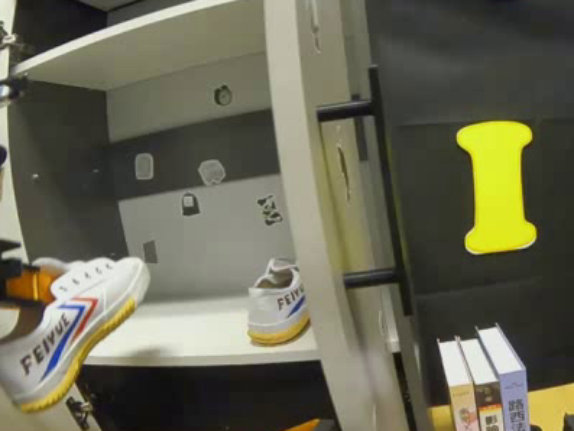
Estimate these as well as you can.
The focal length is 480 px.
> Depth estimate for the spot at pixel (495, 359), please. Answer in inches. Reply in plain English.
The camera sees the spot at pixel (495, 359) at a depth of 22.2 inches.
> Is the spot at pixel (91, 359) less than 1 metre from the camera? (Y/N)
Y
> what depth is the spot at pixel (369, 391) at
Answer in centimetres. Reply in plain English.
The distance from the camera to the spot at pixel (369, 391) is 25.8 centimetres.
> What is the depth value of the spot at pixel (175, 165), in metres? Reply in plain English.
In this image, the depth of the spot at pixel (175, 165) is roughly 0.821 metres.
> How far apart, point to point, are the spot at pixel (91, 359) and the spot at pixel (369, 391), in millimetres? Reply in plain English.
The estimated distance from the spot at pixel (369, 391) to the spot at pixel (91, 359) is 477 millimetres.
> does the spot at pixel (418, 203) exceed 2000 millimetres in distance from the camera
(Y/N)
N
